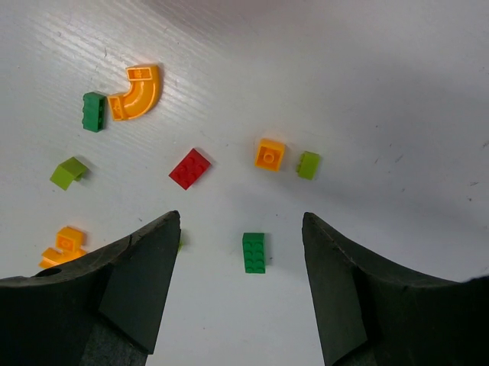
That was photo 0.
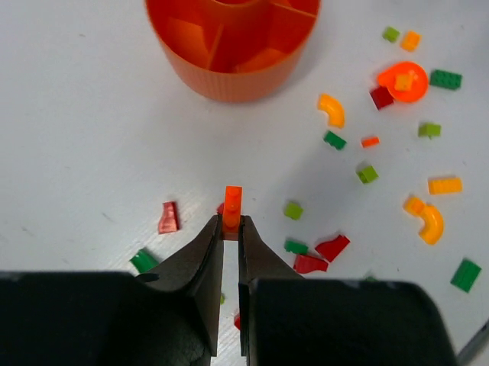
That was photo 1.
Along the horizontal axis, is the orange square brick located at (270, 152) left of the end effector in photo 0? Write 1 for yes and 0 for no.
0
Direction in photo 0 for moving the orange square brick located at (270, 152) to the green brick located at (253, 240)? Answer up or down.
Down.
